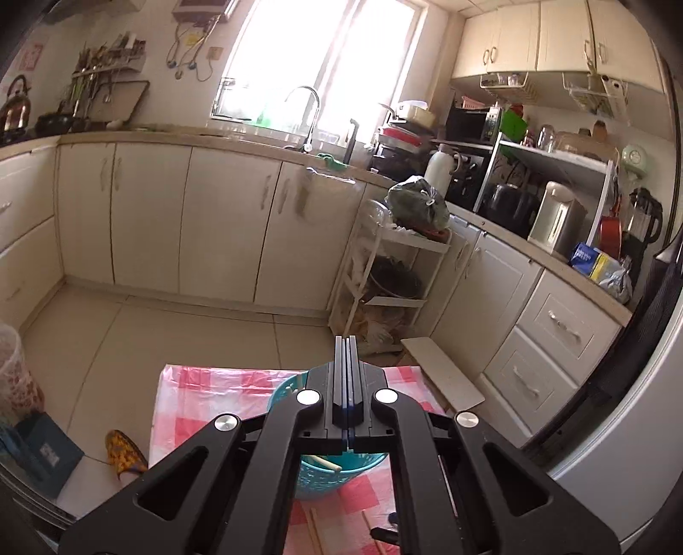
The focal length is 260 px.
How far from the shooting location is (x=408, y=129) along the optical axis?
4.210ft

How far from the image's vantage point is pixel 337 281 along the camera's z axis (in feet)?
4.174

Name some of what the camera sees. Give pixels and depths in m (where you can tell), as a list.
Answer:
- basket [342,474]: 0.180 m
- white rack [384,282]: 1.141 m
- fridge [640,384]

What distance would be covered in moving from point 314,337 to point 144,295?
882 millimetres

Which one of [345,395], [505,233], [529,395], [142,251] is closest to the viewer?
[345,395]

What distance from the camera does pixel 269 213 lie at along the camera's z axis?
1022 millimetres

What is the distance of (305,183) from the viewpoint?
948mm

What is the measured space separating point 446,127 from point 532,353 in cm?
119.9

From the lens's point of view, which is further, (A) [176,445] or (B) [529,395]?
(B) [529,395]

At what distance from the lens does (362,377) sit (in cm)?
9.4

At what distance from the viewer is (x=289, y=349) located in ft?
3.689

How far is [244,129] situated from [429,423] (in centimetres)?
161.3

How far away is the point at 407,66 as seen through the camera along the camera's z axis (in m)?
1.290

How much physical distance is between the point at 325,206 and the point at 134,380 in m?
0.973

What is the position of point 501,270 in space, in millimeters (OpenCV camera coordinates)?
(586, -22, 821)

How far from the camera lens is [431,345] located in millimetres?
984

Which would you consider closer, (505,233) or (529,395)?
(529,395)

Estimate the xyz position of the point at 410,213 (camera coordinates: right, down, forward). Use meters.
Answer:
(0.263, -0.234, 0.929)
